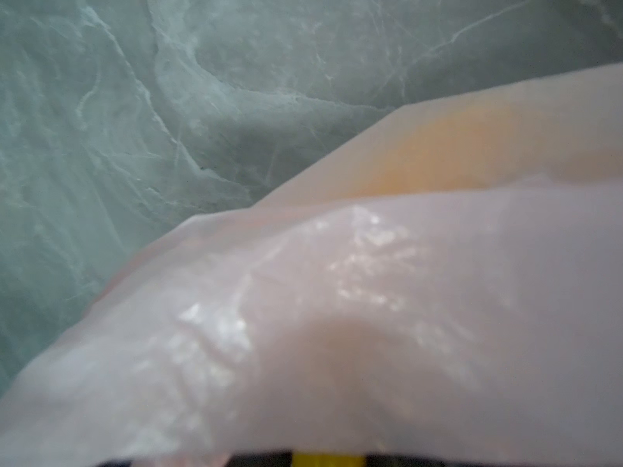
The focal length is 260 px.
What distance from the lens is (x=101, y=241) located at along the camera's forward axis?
19.2 centimetres

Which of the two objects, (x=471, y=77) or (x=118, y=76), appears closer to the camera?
(x=471, y=77)

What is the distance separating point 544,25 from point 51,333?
35.7cm

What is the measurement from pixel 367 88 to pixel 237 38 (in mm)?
89

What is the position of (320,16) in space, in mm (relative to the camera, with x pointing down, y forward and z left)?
(-120, 150, -6)

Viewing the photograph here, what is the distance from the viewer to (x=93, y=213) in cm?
19.4

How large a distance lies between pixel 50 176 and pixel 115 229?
2.80 inches

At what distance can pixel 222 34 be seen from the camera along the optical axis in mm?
167

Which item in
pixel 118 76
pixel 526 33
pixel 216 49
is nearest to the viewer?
pixel 526 33

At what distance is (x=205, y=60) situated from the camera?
0.558 feet

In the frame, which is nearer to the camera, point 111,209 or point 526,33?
point 526,33

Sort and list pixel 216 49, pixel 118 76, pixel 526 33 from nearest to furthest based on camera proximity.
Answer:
1. pixel 526 33
2. pixel 216 49
3. pixel 118 76

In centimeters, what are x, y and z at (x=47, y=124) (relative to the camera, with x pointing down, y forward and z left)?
(-7.7, 20.5, 19.7)

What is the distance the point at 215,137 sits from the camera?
0.168 meters

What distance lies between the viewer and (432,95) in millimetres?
134

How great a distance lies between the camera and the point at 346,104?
0.480ft

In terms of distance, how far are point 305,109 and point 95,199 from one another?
0.530 ft

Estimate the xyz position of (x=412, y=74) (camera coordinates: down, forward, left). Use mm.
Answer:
(-81, 137, -55)

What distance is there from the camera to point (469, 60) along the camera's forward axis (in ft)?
0.426

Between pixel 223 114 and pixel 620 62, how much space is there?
208 mm

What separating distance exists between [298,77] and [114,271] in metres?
0.173

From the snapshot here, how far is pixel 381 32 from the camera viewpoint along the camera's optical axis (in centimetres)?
14.1

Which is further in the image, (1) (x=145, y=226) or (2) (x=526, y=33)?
(1) (x=145, y=226)
